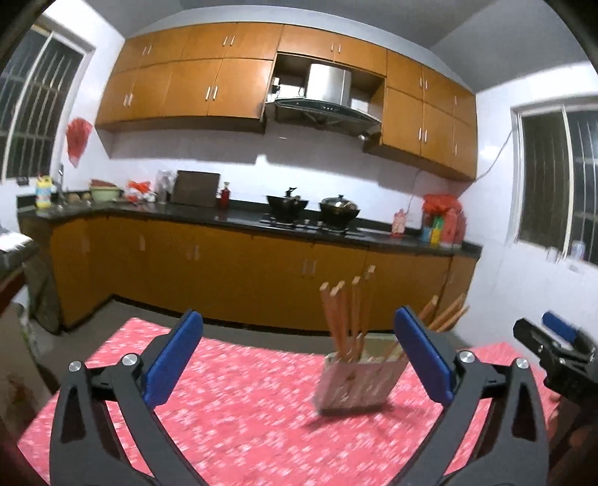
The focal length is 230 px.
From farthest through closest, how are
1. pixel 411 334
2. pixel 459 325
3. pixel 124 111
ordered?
1. pixel 459 325
2. pixel 124 111
3. pixel 411 334

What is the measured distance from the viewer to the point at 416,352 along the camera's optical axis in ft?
0.28

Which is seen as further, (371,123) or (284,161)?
(284,161)

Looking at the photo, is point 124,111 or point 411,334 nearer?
point 411,334

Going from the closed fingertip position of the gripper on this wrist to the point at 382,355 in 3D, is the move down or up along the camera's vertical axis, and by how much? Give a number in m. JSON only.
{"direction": "down", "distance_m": 0.162}

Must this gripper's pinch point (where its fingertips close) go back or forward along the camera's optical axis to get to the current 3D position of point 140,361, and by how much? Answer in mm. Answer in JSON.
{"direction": "back", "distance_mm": 68}

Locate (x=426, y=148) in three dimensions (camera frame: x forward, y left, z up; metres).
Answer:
(1.589, -1.060, 0.786)

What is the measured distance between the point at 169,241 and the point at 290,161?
1.16 metres

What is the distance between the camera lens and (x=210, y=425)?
9.93 inches

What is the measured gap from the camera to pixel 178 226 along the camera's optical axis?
133.6cm

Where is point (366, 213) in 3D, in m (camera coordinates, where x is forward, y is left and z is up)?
(2.019, -0.612, 0.269)

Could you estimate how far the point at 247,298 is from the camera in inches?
58.29

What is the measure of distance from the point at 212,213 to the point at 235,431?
149.2 centimetres

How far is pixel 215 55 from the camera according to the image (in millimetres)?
1274

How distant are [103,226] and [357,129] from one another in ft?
6.97

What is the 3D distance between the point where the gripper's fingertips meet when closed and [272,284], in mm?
1374

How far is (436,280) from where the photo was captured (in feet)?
5.28

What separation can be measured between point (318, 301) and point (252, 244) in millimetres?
585

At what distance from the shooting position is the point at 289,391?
36.7cm

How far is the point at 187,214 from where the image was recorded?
4.627ft

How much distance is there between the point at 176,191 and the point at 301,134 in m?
1.18

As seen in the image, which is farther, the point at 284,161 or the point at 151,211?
the point at 284,161

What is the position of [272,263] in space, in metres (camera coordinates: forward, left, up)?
(1.445, 0.162, -0.128)

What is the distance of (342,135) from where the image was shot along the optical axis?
6.134 feet

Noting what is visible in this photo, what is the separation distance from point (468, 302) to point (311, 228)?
5.354ft

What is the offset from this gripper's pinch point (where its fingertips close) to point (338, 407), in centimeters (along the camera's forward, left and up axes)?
(18.2, -6.7, -24.1)

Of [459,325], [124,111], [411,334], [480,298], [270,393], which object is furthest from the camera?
[459,325]
